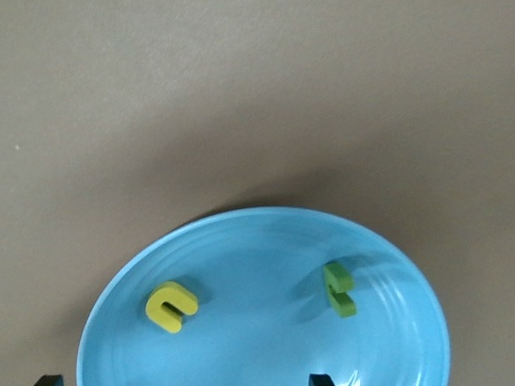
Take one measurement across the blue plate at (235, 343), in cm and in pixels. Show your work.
Actual size ~ 18.7 cm
Opposite edges: (81, 343), (448, 343)
Size in pixels = 448 - 81 = 367 px
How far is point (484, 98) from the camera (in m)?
0.203
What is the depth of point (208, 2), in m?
0.189
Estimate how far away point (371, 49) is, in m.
0.195
